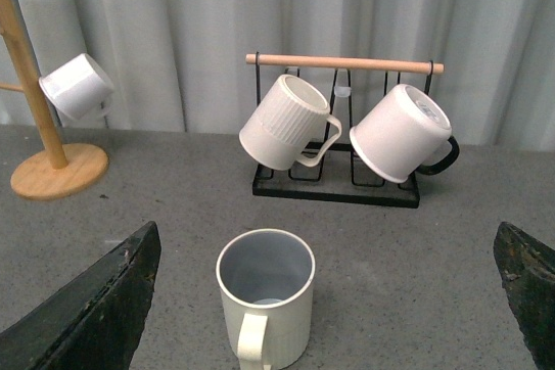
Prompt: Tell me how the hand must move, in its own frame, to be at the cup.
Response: 29 mm left, then 274 mm down, then 203 mm forward

